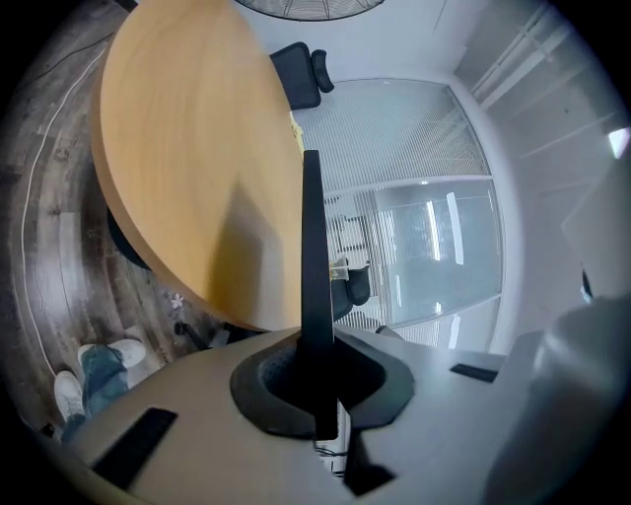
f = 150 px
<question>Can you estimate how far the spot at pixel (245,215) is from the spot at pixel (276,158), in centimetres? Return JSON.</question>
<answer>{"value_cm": 22.9}</answer>
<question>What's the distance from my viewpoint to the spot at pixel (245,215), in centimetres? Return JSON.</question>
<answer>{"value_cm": 16.7}</answer>
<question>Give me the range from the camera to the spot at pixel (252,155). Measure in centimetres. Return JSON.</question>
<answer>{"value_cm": 19.7}</answer>
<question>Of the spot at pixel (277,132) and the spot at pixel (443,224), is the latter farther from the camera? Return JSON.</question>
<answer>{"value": true}</answer>
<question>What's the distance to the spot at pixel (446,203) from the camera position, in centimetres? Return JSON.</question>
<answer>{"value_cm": 90.7}</answer>
